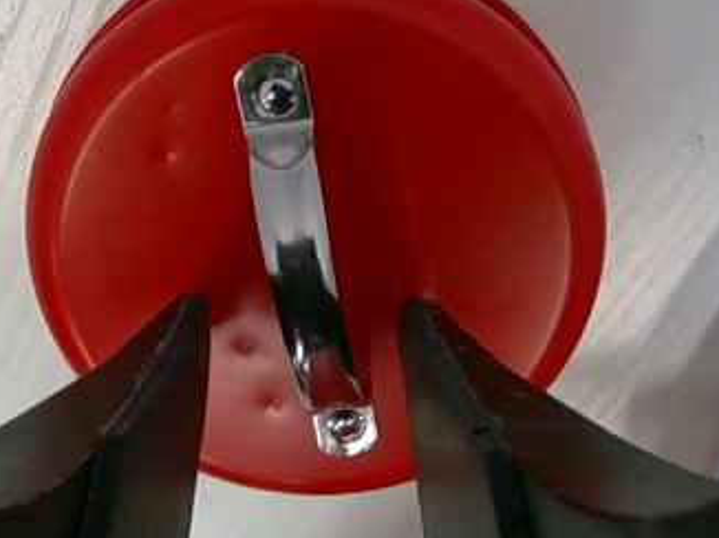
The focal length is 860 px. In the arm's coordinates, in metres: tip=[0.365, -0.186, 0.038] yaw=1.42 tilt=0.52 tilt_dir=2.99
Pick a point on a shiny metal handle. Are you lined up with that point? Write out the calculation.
Shiny metal handle: at (270, 84)
Spot straight below the gripper: (309, 324)
Error right in the picture ~ -0.006 m
Error up in the picture ~ 0.043 m
Picture right, in the arm's axes = (cos(yaw), sin(yaw)) = (cos(1.42), sin(1.42)) = (0.150, 0.989)
Picture up, in the arm's axes = (-sin(yaw), cos(yaw)) = (-0.989, 0.150)
Move = error right * picture right + error up * picture up = -0.006 * (0.150, 0.989) + 0.043 * (-0.989, 0.150) = (-0.043, 0.001) m
Goal = tip + move = (0.365, -0.186) + (-0.043, 0.001) = (0.322, -0.185) m
Length of the move = sqrt((-0.043)**2 + 0.001**2) = 0.043 m
Lined up (within 0.02 m)? 0.043 >= 0.02, so no
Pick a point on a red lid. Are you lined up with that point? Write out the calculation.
Red lid: at (462, 188)
Spot straight below the gripper: (309, 324)
Error right in the picture ~ 0.026 m
Error up in the picture ~ 0.025 m
Picture right, in the arm's axes = (cos(yaw), sin(yaw)) = (cos(1.42), sin(1.42)) = (0.150, 0.989)
Picture up, in the arm's axes = (-sin(yaw), cos(yaw)) = (-0.989, 0.150)
Move = error right * picture right + error up * picture up = 0.026 * (0.150, 0.989) + 0.025 * (-0.989, 0.150) = (-0.021, 0.029) m
Goal = tip + move = (0.365, -0.186) + (-0.021, 0.029) = (0.344, -0.157) m
Length of the move = sqrt((-0.021)**2 + 0.029**2) = 0.036 m
Lined up (within 0.02 m)? 0.036 >= 0.02, so no
